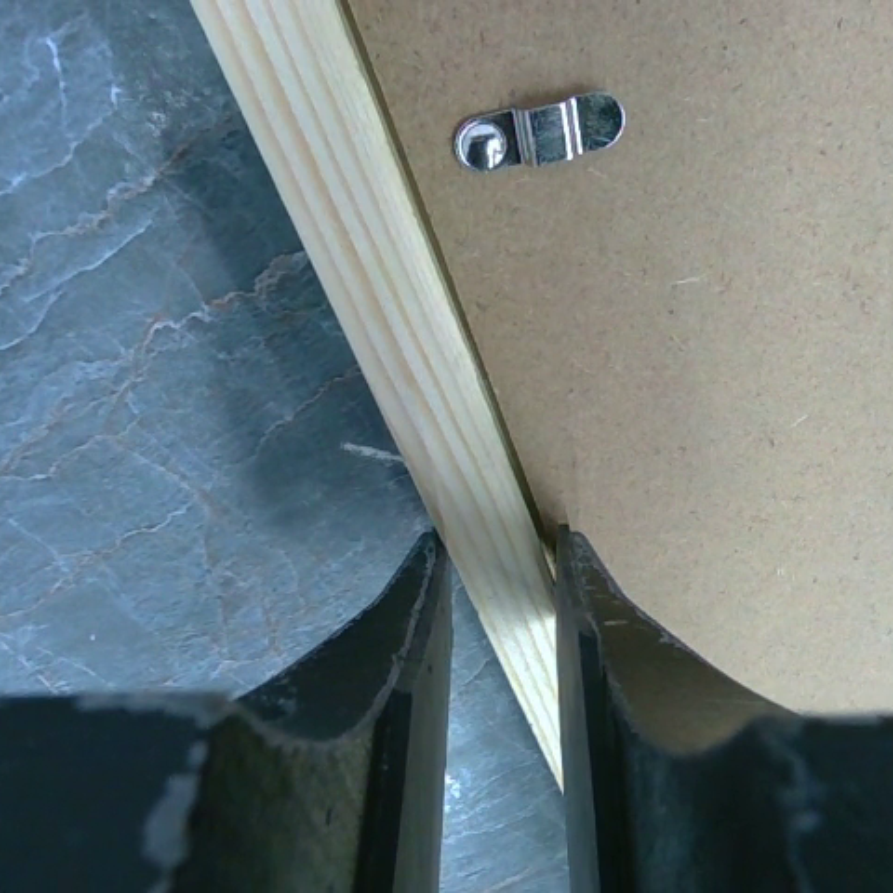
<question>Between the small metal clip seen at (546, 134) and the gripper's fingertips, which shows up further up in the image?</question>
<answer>In the image, the small metal clip seen at (546, 134) appears further up.</answer>
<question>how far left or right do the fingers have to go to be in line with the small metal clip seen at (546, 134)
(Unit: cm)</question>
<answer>That's 0.6 centimetres right.</answer>
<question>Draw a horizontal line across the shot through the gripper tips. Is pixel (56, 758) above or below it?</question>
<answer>Pixel (56, 758) appears below the gripper tips in the shot.</answer>
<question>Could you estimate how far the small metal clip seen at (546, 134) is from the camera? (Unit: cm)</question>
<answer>Estimated at 11.9 centimetres.</answer>
